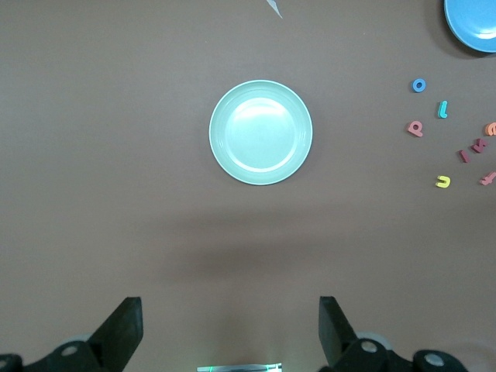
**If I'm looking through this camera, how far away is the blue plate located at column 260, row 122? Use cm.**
59.0

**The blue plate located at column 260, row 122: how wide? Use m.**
0.196

